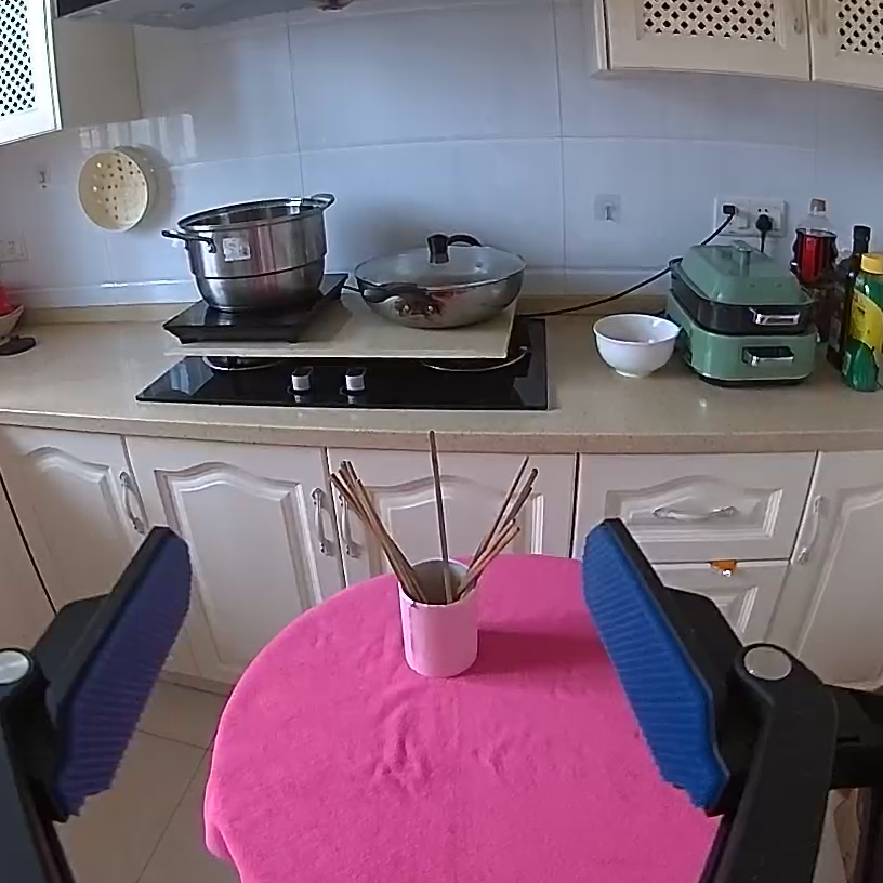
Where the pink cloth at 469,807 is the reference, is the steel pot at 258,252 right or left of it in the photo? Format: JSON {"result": "left"}
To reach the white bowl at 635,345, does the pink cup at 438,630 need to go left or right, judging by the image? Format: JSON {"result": "right"}
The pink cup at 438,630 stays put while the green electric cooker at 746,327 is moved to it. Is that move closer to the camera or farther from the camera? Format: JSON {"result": "closer"}
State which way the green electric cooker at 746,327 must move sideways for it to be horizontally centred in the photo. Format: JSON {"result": "left"}
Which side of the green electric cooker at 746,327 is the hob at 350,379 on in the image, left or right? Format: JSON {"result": "left"}
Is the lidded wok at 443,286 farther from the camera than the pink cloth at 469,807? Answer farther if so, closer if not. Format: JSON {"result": "farther"}
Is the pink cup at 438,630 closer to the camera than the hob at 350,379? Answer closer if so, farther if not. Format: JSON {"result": "closer"}
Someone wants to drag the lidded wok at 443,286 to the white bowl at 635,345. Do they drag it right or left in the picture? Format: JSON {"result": "right"}
